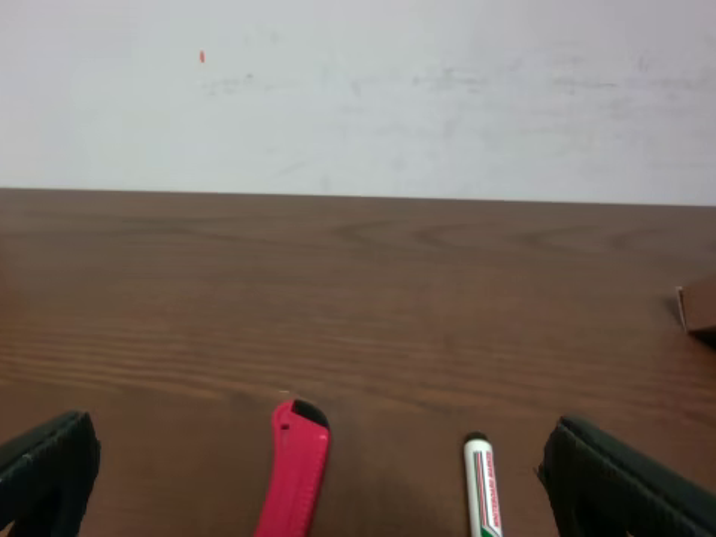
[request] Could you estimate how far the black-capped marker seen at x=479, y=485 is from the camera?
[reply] 26.5 cm.
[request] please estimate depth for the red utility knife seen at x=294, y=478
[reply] 26.5 cm.
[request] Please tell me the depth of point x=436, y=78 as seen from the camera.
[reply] 53.6 cm.
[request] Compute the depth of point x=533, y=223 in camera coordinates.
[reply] 56.9 cm.
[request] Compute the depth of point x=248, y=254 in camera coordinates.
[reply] 49.4 cm.
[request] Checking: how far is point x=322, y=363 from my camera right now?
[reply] 35.9 cm.
